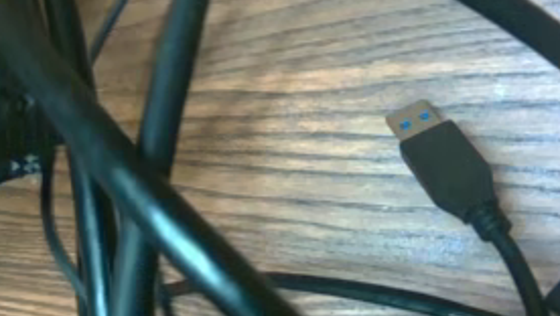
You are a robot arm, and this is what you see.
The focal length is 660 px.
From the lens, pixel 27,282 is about 27.1cm away.
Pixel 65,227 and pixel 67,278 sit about 2.1cm from each other.
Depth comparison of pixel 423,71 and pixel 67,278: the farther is pixel 67,278.
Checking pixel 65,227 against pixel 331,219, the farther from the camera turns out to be pixel 65,227.
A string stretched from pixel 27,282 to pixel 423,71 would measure 18.0cm.
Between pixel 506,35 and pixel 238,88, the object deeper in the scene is pixel 238,88.
